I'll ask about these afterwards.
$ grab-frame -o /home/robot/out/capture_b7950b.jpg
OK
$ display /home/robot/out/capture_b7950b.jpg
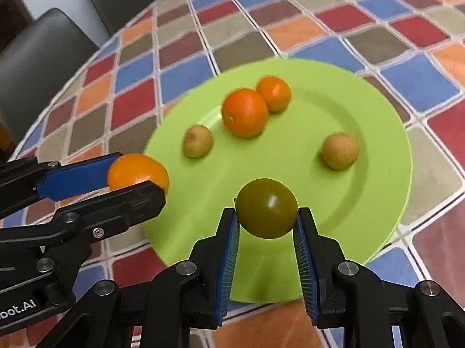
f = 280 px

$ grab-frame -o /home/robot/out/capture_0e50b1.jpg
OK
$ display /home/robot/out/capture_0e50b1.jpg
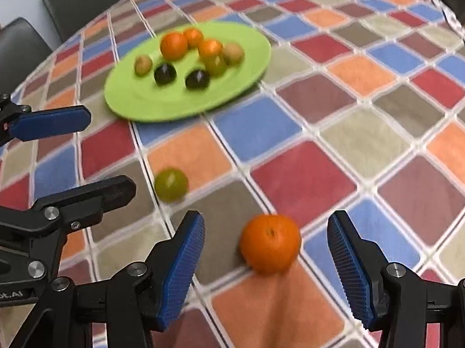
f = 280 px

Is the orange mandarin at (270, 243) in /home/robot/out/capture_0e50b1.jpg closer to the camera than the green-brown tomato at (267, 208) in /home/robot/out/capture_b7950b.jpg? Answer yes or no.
no

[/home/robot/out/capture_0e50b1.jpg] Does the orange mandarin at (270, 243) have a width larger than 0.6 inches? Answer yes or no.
yes

